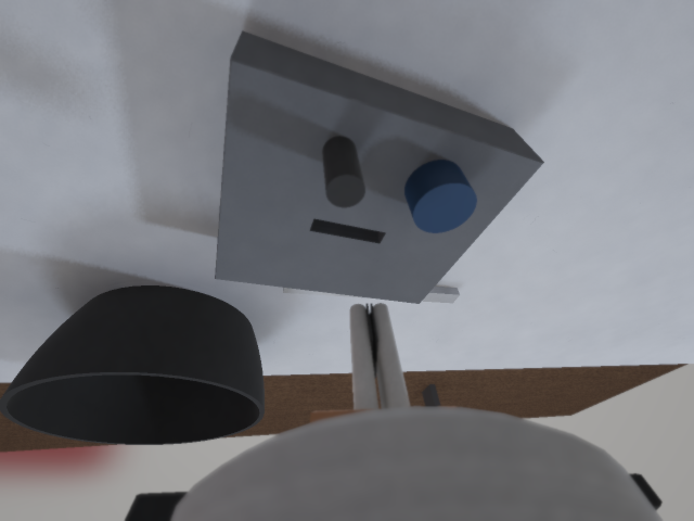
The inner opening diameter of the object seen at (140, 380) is 15.0 cm.
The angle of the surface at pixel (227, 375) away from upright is 3°.
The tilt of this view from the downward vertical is 49°.
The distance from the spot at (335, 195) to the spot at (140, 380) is 28.9 cm.
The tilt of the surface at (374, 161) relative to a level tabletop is 0°.
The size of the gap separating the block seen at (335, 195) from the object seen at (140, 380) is 4.9 cm.
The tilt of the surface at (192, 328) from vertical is 12°.
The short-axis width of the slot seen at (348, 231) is 0.8 cm.
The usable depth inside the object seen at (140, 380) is 6.4 cm.
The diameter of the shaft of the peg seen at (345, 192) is 1.3 cm.
